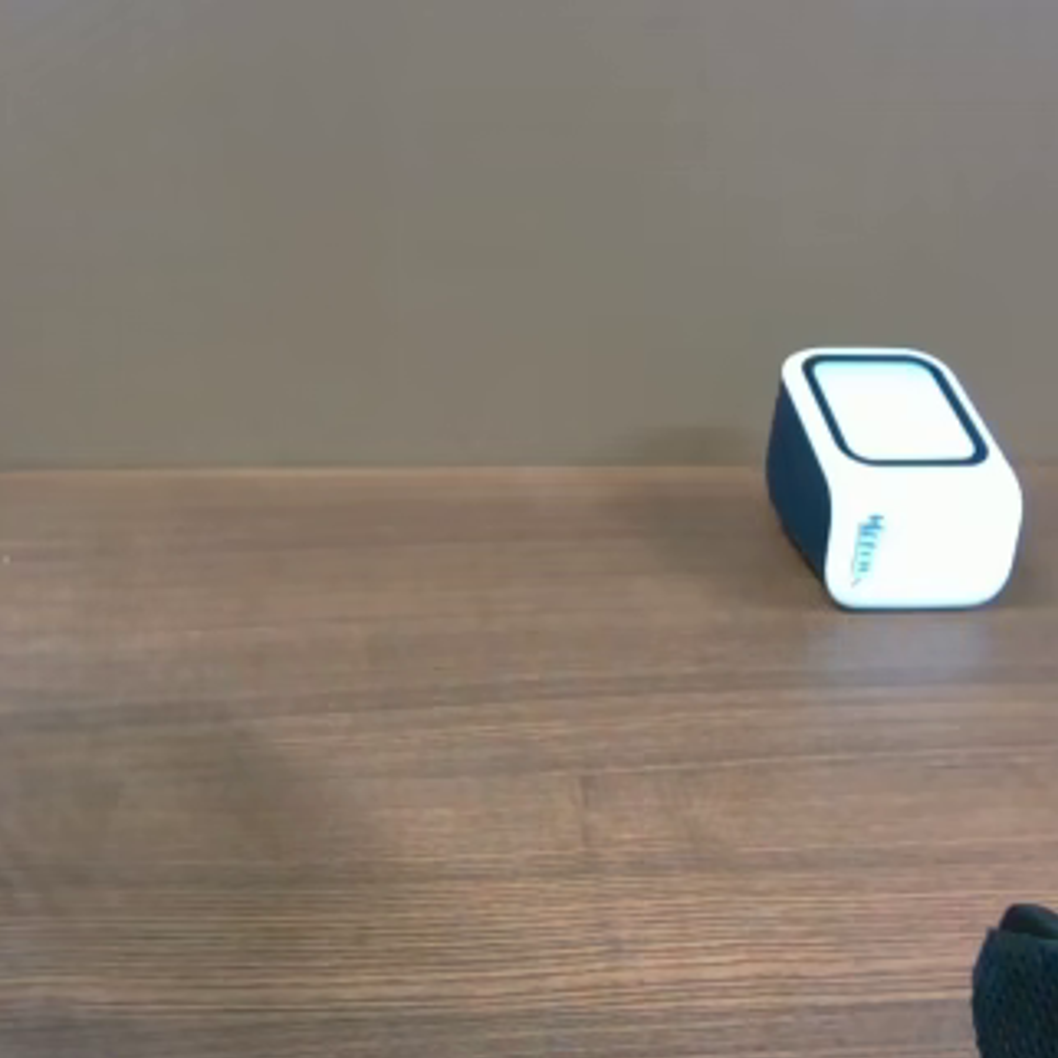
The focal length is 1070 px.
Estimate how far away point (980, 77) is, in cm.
54.1
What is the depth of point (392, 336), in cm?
59.5
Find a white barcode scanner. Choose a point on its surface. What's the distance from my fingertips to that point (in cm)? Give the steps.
Where the fingertips would meet: at (426, 971), depth ~ 9.5 cm
White barcode scanner: at (898, 497), depth ~ 47.2 cm
Ahead = object depth - fingertip depth = 47.2 - 9.5 = 37.7 cm
Right of the fingertips ~ 20.6 cm
Down from the fingertips ~ -7.6 cm
Straight-line distance = sqrt(ahead**2 + right**2 + down**2) = sqrt(37.7**2 + 20.6**2 + (-7.6)**2) = 43.6 cm
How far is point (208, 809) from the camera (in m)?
0.374
